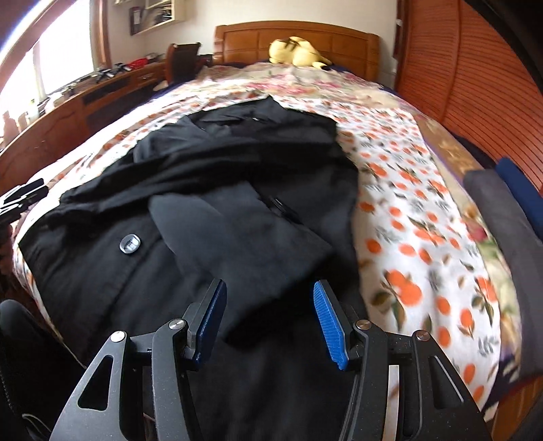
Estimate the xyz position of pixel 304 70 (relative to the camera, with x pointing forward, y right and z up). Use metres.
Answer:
(1.149, 0.220, 1.128)

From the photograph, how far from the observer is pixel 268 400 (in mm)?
102

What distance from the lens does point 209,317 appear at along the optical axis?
8.3 centimetres

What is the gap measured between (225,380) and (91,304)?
13.1cm

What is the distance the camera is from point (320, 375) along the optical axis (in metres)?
0.11

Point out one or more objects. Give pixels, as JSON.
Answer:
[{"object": "coat", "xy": [221, 189]}]

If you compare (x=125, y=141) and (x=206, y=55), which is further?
(x=206, y=55)

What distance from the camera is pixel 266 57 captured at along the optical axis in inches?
50.68

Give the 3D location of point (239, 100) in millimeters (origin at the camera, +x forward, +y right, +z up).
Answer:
(664, -119, 488)

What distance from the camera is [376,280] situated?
16.7 cm

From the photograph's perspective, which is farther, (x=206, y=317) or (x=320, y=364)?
(x=320, y=364)

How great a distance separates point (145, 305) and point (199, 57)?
6.269 ft

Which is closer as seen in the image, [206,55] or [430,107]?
[430,107]

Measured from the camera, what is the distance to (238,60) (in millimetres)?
1316

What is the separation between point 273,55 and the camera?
1.16m

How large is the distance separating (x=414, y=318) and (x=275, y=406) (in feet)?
0.41

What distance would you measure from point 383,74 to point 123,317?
2.12m

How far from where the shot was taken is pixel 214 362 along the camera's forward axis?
0.386 feet
